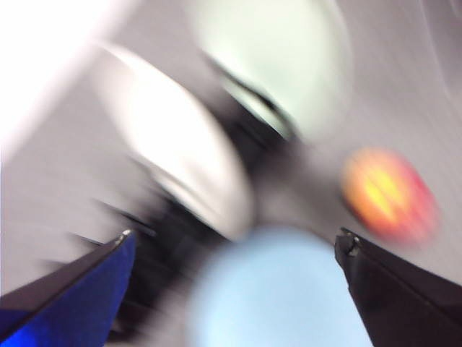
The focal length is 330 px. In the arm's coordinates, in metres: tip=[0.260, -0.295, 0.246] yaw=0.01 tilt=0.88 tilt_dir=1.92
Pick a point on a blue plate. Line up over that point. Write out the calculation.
Blue plate: pixel (278, 293)
Spot straight below the gripper: (327, 298)
Error right in the picture ~ -0.050 m
Error up in the picture ~ 0.006 m
Picture right, in the arm's axes = (cos(yaw), sin(yaw)) = (cos(0.01), sin(0.01)) = (1.000, 0.010)
Picture up, in the arm's axes = (-sin(yaw), cos(yaw)) = (-0.010, 1.000)
Move = error right * picture right + error up * picture up = -0.050 * (1.000, 0.010) + 0.006 * (-0.010, 1.000) = (-0.050, 0.005) m
New position = tip + move = (0.260, -0.295) + (-0.050, 0.005) = (0.210, -0.290) m
Length of the move = sqrt((-0.050)**2 + 0.005**2) = 0.050 m
Lined up to begin with (within 0.02 m)? 0.050 >= 0.02, so no
